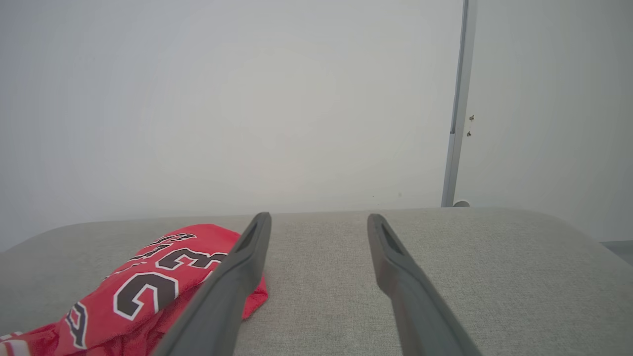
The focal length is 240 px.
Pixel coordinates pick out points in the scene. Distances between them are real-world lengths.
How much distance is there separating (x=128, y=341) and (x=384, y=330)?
22.0cm

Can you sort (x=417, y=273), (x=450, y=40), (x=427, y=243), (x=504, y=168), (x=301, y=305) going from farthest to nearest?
(x=504, y=168)
(x=450, y=40)
(x=427, y=243)
(x=301, y=305)
(x=417, y=273)

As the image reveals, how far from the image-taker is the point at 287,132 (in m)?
0.557

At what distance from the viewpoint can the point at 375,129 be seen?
0.543m

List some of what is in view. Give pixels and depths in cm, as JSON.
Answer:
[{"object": "garment", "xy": [148, 281], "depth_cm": 21.1}]

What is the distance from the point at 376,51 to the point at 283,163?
12.33 inches

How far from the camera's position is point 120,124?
0.571m

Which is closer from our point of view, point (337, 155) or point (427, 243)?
point (427, 243)

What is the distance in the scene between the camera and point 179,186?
62.6 centimetres

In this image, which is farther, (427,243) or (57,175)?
(57,175)

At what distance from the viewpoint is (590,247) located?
0.307 m

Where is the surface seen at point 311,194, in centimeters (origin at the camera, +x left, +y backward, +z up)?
(1.2, -61.0, -4.1)

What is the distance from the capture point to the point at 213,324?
0.205 ft

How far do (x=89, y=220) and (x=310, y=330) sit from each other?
31.29 inches

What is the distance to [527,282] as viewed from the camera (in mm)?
261

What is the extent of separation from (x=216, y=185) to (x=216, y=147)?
10.0cm

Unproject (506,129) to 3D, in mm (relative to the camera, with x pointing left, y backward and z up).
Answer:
(-464, -588, 117)

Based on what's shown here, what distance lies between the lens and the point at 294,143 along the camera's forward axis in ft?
1.856
